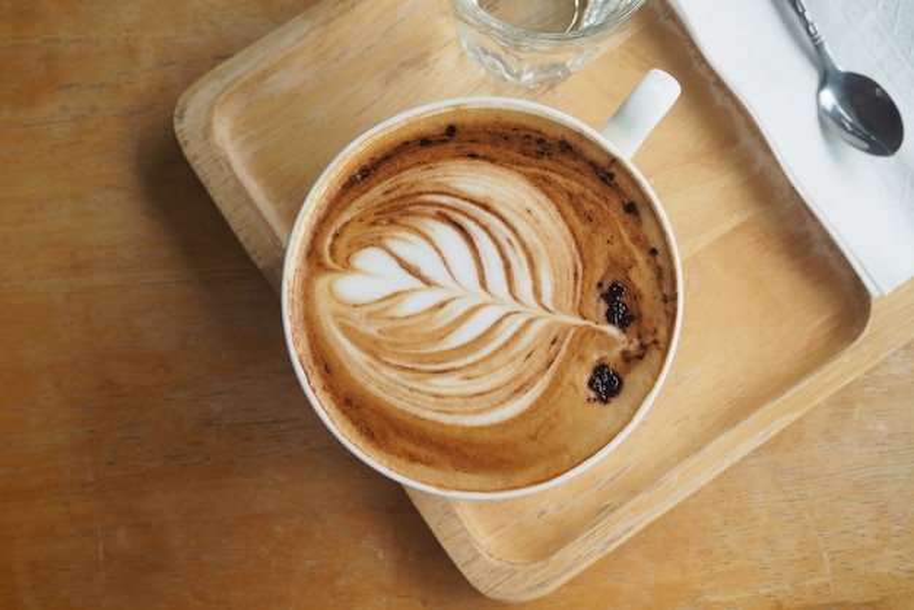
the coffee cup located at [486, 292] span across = 10.5 cm
